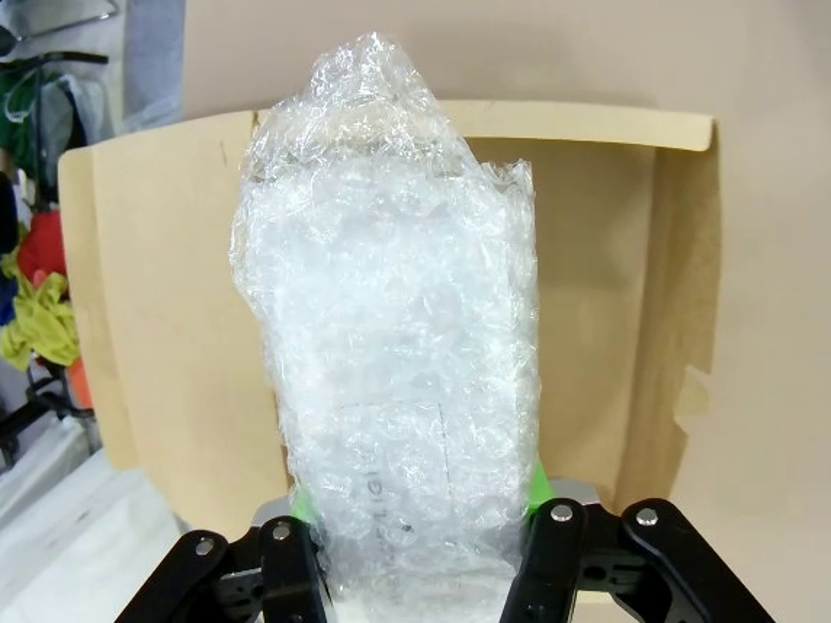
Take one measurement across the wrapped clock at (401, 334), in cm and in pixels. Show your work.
Real size: about 5.1 cm
Opposite edges: (263, 342), (536, 327)
Apparent size = sqrt((536 - 263)^2 + (342 - 327)^2) = 273 px
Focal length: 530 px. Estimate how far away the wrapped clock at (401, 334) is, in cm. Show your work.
Distance = focal length * real size / apparent size = 530 * 5.1 / 273 = 9.9 cm
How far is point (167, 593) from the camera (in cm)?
8.0
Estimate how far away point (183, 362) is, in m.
0.257
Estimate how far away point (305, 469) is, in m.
0.101
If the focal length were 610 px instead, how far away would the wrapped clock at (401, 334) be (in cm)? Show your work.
Distance = focal length * real size / apparent size = 610 * 5.1 / 273 = 11.4 cm
